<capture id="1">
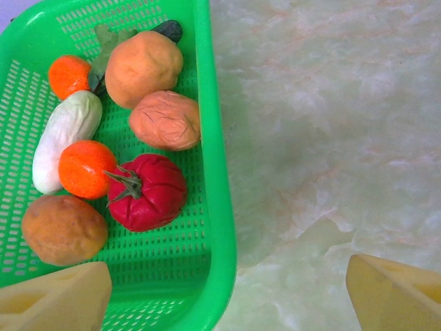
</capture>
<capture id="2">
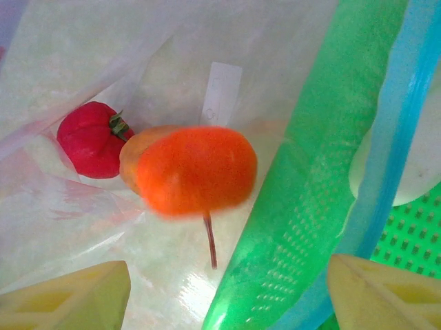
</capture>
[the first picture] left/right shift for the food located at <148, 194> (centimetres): left: 6
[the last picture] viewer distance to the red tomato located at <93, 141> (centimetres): 24
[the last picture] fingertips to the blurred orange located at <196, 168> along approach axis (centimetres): 5
